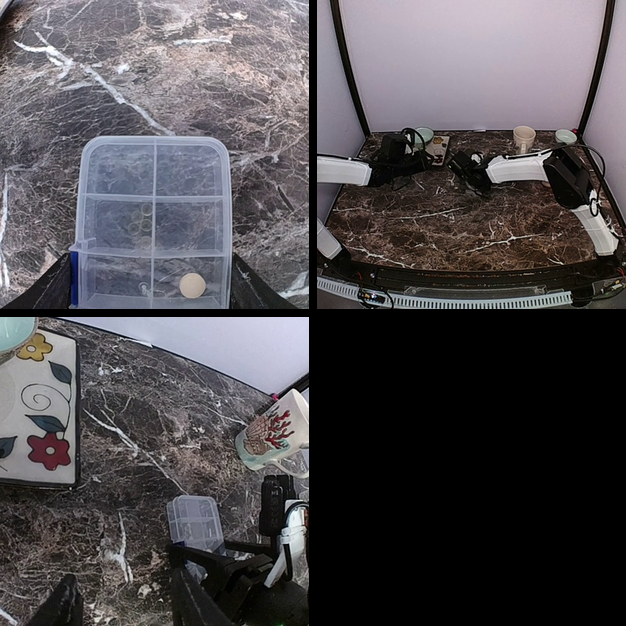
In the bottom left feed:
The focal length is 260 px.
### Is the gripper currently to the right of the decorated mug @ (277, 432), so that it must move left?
No.

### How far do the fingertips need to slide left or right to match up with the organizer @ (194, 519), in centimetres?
Right by 8.2 centimetres.

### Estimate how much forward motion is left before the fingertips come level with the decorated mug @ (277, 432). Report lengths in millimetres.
259 millimetres.

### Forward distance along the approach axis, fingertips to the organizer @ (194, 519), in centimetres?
16.6 centimetres.

